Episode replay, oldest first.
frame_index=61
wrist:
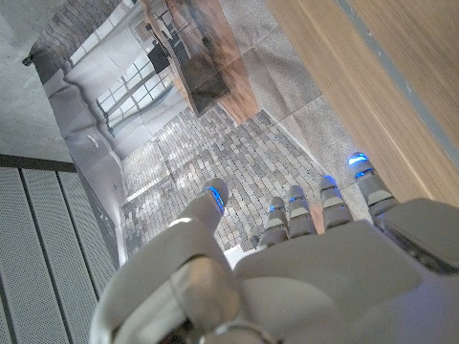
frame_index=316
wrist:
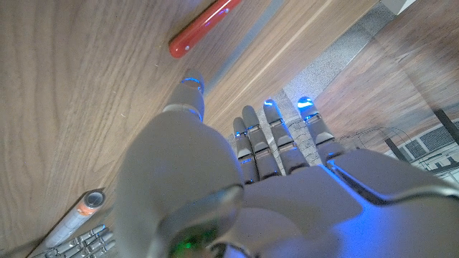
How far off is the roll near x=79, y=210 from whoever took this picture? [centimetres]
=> Approx. 32.3 cm.
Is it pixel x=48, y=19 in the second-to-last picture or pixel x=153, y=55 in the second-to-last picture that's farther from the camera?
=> Pixel x=48, y=19 in the second-to-last picture.
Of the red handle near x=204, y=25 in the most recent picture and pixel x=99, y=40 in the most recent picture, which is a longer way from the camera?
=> The red handle near x=204, y=25 in the most recent picture.
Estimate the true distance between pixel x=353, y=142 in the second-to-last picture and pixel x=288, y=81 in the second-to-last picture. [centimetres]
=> Approx. 22.2 cm.
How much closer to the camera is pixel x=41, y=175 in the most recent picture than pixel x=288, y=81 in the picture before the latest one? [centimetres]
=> 34.8 cm.
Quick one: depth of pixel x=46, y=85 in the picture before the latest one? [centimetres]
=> Approx. 89.3 cm.
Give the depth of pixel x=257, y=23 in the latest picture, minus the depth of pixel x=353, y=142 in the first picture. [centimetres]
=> -27.2 cm.
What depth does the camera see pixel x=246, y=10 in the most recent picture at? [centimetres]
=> Approx. 18.0 cm.
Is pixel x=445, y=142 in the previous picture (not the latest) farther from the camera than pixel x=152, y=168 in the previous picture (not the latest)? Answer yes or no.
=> No.
